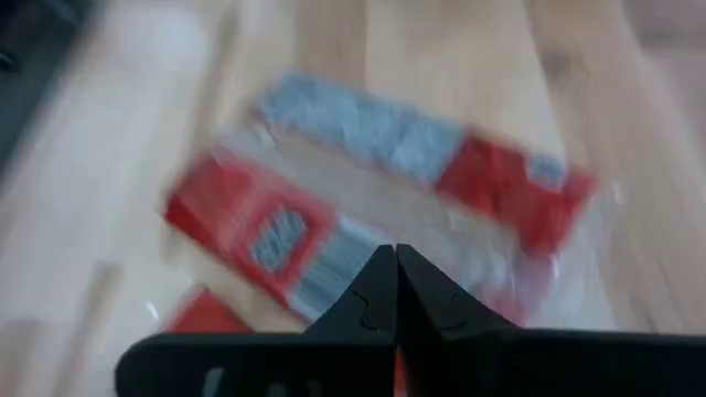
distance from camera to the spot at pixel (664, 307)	0.12 metres
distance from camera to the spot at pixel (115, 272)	0.18 metres
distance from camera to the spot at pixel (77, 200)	0.21 metres
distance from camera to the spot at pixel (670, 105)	0.15 metres
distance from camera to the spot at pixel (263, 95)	0.22 metres
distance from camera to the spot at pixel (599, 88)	0.16 metres
